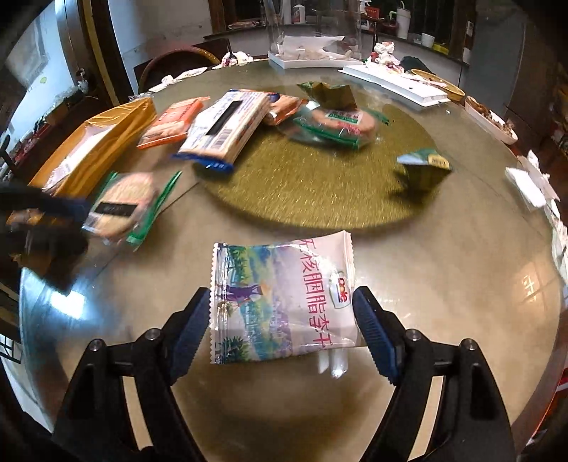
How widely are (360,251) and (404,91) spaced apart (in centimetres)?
38.9

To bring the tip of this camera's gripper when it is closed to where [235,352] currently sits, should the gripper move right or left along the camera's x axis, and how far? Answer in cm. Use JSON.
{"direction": "left", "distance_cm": 2.4}

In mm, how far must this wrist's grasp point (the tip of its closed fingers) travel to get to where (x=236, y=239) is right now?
76

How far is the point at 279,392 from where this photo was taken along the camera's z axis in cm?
11.8

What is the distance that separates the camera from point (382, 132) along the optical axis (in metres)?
0.239

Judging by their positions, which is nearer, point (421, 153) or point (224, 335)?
point (224, 335)

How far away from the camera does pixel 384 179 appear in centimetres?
19.1

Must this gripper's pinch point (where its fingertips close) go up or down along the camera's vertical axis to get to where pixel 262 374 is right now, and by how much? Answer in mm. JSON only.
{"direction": "down", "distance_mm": 57}

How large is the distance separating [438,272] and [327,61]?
1.759 feet

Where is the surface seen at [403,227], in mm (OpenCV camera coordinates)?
(113, -7, 181)

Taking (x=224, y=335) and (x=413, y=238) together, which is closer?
(x=224, y=335)

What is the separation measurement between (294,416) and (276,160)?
8.66 inches

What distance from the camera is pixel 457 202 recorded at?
19.4 centimetres

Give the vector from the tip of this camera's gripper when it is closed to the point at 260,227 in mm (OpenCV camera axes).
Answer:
(-20, -43, 61)

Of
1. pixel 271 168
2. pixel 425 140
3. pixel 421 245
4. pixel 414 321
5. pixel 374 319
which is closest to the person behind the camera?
pixel 374 319

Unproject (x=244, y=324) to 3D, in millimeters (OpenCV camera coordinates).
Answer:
(-19, 45, 101)

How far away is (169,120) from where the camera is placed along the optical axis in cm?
23.1

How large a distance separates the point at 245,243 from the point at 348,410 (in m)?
0.154

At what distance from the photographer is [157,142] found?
219 millimetres

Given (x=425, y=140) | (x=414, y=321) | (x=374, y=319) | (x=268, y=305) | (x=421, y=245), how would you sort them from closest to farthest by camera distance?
1. (x=374, y=319)
2. (x=268, y=305)
3. (x=414, y=321)
4. (x=421, y=245)
5. (x=425, y=140)

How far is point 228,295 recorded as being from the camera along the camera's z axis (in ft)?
0.356

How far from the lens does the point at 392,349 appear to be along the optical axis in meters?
0.064

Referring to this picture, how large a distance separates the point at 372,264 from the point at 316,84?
20.0 cm

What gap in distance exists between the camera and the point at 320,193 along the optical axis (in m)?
0.184

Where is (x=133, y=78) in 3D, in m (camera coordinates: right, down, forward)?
(-1.179, -1.245, 1.084)

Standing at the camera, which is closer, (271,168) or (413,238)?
(413,238)

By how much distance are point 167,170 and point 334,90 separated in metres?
0.226
